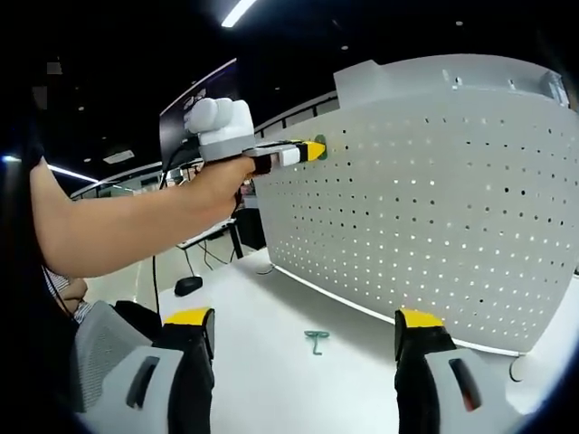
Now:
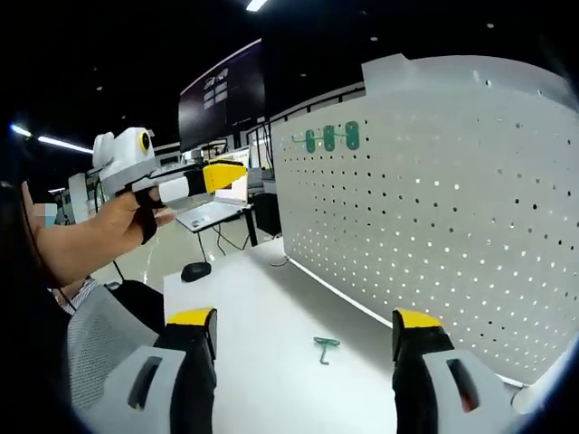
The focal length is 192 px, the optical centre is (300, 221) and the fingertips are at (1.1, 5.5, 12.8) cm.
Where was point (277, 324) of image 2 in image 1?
[268, 324]
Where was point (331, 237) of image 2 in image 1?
[311, 240]
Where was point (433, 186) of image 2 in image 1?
[411, 185]
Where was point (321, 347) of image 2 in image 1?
[313, 340]
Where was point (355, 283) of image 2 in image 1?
[347, 284]
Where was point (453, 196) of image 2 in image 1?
[432, 192]
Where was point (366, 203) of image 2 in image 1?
[348, 207]
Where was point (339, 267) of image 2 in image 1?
[323, 267]
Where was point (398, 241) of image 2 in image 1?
[383, 239]
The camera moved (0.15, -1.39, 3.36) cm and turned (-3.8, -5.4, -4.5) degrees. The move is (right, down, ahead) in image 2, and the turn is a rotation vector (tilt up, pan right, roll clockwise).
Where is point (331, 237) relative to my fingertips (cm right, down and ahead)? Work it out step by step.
Same point in image 1: (311, 240)
Lens distortion: small
With the camera's turn undone = (311, 240) rotated by (3.8, 5.4, 4.5) degrees = (328, 229)
Disparity in y = 229 - 237 = -8 px, too small to triangulate
Depth ≈ 36.6 cm
Right of the camera = (x - centre x) * depth / focal length = (331 - 300) * 36.6 / 192 = 5.9 cm
Down from the camera = (y - centre y) * depth / focal length = (237 - 221) * 36.6 / 192 = 3.1 cm
Offset = (right, down, depth) - fingertips = (5.9, 3.1, 36.6) - (1.1, 5.5, 12.8) = (4.8, -2.4, 23.8) cm
If I closed now, would that point be between the fingertips? no
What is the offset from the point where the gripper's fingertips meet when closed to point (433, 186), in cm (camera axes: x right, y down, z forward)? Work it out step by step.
Same point in image 1: (411, 185)
Lens distortion: too large to triangulate
Depth ≈ 18.1 cm
Right of the camera ≈ 15.4 cm
Down from the camera ≈ -4.1 cm
Offset = (right, down, depth) - fingertips = (15.4, -4.1, 18.1) - (1.1, 5.5, 12.8) = (14.3, -9.6, 5.3) cm
If I closed now, would that point be between the fingertips? no
